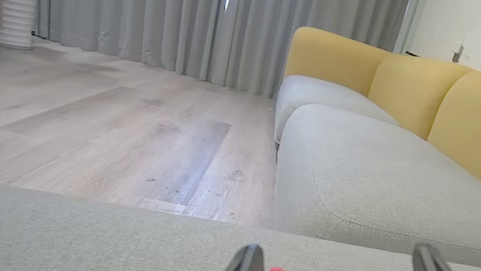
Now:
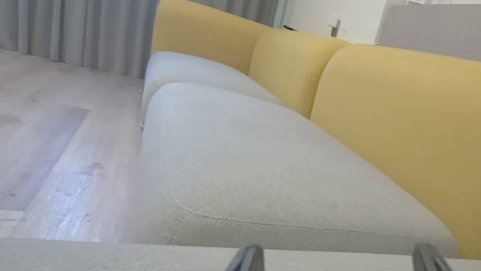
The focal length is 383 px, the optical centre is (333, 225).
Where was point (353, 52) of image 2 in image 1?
[476, 79]
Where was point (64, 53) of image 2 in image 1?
[211, 74]
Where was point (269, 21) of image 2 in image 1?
[390, 46]
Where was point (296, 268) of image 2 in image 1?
out of view
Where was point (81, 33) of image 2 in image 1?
[226, 57]
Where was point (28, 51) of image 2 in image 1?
[183, 71]
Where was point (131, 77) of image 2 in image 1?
[263, 97]
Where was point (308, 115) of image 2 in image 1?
[426, 138]
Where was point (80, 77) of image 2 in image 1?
[223, 95]
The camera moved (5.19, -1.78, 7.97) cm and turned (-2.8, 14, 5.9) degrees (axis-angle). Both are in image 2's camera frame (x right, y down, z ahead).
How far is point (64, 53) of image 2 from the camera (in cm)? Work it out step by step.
Same point in image 1: (211, 74)
Lens distortion: too large to triangulate
Depth by eye ~ 285.6 cm
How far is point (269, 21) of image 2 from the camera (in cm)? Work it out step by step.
Same point in image 1: (390, 46)
Lens distortion: small
Without the rotation = (390, 46) rotated by (2.8, -14, -5.9) degrees = (276, 23)
Parallax in x = 276 - 269 = 7 px, too small to triangulate
Depth by eye ~ 329.9 cm
